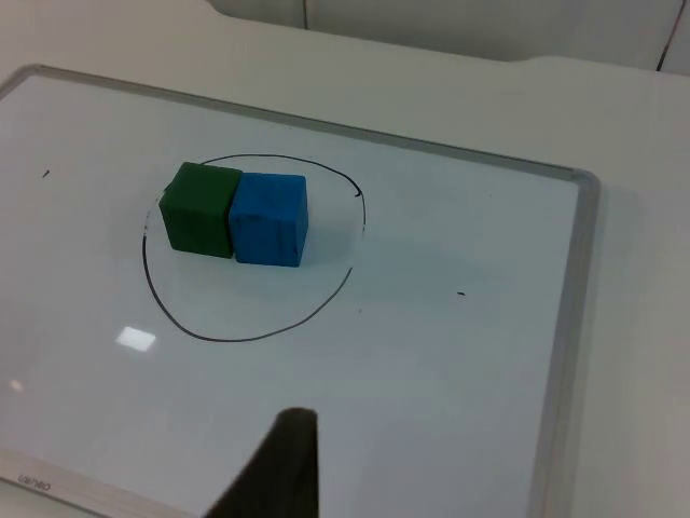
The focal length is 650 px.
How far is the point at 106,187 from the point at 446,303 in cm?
30.7

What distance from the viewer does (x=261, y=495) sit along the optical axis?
0.087 m

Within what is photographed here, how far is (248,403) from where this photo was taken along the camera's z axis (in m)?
0.421

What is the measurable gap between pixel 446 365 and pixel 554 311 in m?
0.093

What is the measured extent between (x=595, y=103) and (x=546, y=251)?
0.223 m

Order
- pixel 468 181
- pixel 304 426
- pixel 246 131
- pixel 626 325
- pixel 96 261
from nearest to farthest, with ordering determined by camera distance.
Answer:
1. pixel 304 426
2. pixel 626 325
3. pixel 96 261
4. pixel 468 181
5. pixel 246 131

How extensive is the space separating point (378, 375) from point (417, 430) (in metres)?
0.046

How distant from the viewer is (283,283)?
488mm

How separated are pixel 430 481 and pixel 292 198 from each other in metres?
0.216

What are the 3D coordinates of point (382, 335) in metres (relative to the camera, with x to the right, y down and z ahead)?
(0.027, 0.040, 0.455)

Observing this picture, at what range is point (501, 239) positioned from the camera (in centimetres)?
51.6

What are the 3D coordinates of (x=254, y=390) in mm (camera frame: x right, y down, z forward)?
(-58, 73, 427)

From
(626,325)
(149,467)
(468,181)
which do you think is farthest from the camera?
(468,181)

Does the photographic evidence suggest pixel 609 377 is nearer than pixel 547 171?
Yes

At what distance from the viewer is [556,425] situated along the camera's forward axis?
1.340 ft

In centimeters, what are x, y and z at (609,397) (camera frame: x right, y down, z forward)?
(17.0, 7.7, 42.4)

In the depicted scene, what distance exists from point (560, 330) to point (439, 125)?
9.97 inches

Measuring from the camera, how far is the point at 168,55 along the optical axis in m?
0.714

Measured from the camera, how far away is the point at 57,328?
0.463 metres

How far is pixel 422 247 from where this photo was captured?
1.674 ft

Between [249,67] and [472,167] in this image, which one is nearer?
[472,167]

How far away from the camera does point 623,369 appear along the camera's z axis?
0.439m

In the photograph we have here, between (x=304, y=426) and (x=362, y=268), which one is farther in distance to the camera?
(x=362, y=268)
